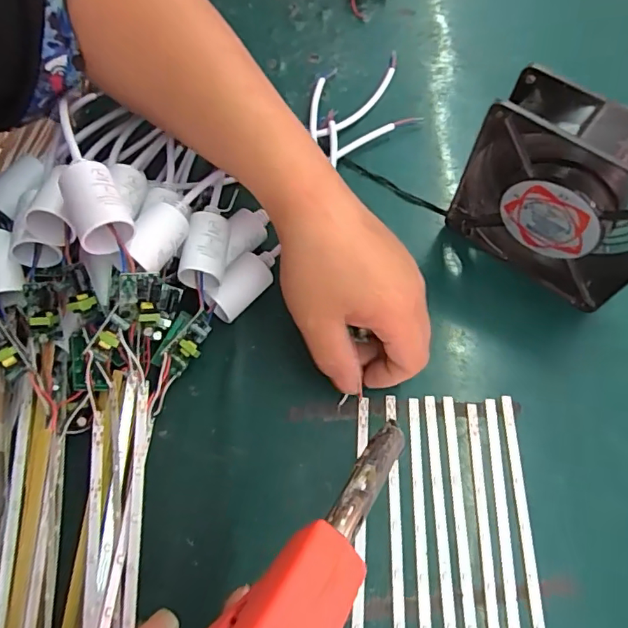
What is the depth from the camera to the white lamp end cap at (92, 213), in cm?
27.3
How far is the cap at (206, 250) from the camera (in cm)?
31.8
